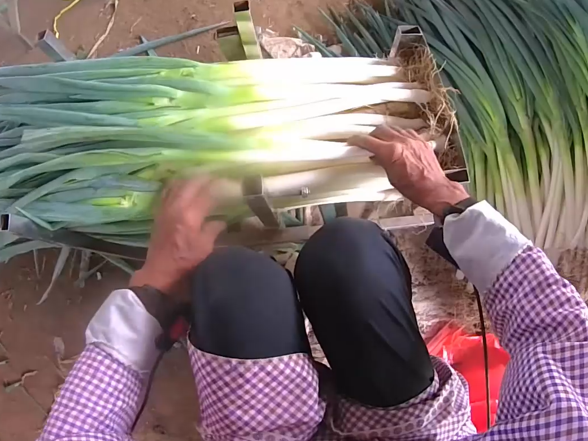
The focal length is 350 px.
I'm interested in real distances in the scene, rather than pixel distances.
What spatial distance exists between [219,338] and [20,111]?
1.759ft

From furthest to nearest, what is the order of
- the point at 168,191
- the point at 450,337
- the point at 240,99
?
the point at 450,337 → the point at 240,99 → the point at 168,191

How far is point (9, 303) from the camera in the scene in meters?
0.819

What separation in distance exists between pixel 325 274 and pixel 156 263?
20.4cm

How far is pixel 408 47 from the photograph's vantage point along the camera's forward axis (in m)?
0.548

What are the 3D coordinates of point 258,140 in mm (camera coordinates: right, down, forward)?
(-52, -117, 499)

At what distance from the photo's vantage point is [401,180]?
0.443 metres

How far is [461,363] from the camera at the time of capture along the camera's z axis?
77.5cm

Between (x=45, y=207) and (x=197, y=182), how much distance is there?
0.232 meters

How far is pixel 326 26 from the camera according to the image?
3.044 feet

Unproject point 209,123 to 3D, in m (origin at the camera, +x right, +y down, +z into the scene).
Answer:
(-0.124, -0.144, 0.492)

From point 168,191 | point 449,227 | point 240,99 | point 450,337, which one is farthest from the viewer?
point 450,337

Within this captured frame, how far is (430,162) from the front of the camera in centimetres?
43.9

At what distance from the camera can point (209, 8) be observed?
0.991 metres

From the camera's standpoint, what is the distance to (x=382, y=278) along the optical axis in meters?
0.324

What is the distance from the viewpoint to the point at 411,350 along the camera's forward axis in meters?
0.334

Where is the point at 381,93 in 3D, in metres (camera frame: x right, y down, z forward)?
(0.142, -0.200, 0.515)

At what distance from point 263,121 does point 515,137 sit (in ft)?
2.041

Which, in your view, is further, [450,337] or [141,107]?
[450,337]

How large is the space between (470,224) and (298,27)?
828 mm

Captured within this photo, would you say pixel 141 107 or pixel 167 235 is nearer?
pixel 167 235

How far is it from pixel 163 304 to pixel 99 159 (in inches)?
8.09

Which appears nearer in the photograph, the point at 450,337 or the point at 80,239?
the point at 80,239
